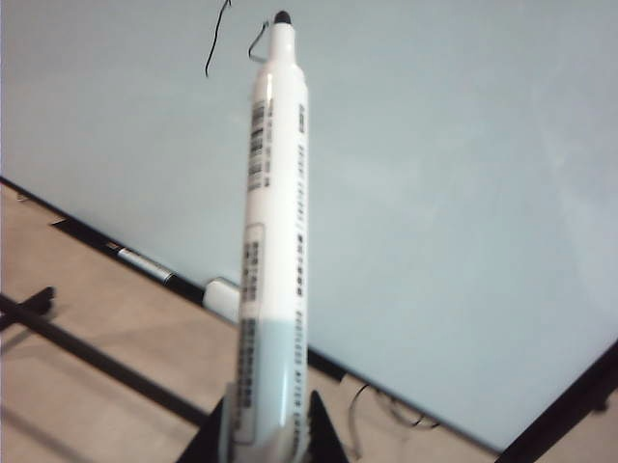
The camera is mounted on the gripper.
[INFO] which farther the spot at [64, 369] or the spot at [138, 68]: the spot at [64, 369]
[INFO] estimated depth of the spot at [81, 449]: 115.5 cm
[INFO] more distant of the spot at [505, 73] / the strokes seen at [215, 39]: the strokes seen at [215, 39]
